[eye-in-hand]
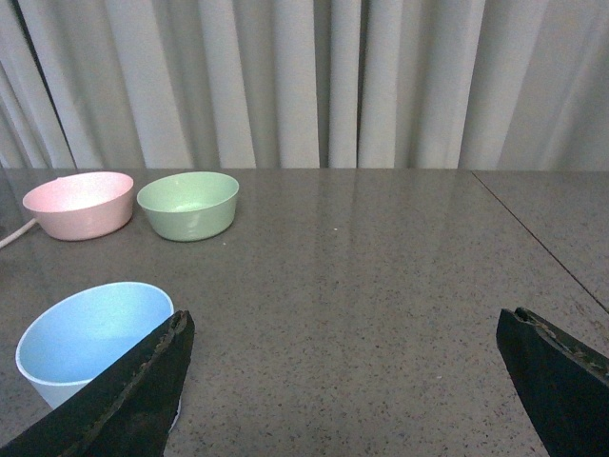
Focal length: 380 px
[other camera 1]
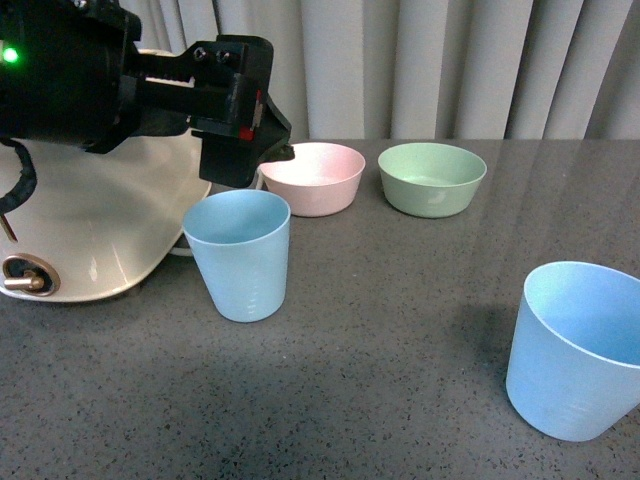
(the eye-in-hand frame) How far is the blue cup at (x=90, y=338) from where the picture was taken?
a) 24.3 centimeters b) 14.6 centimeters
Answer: a) 24.3 centimeters
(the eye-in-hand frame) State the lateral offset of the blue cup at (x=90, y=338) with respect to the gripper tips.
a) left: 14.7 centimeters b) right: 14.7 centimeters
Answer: a) left: 14.7 centimeters
